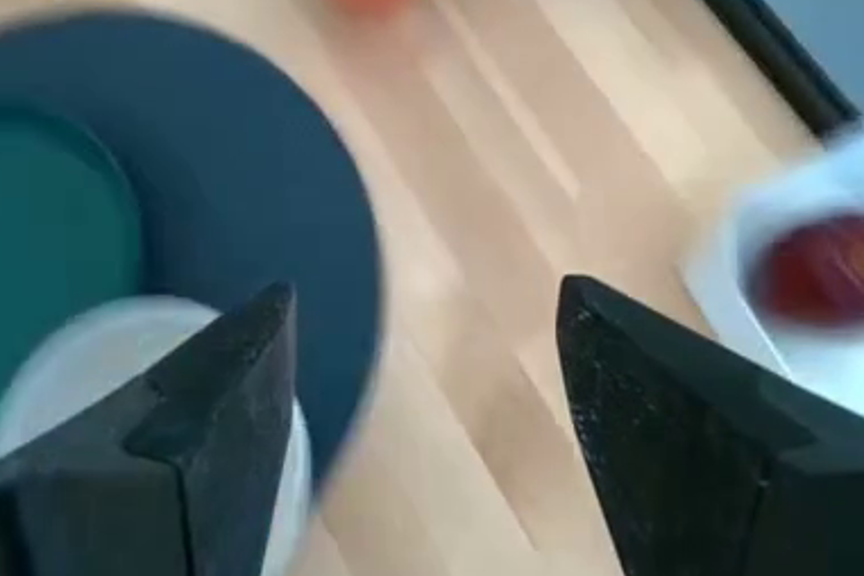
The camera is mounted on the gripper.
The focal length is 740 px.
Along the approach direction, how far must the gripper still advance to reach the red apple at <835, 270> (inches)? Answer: 9.2 in
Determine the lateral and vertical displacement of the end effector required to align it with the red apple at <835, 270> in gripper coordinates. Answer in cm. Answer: 23.0 cm to the right / 10.9 cm down
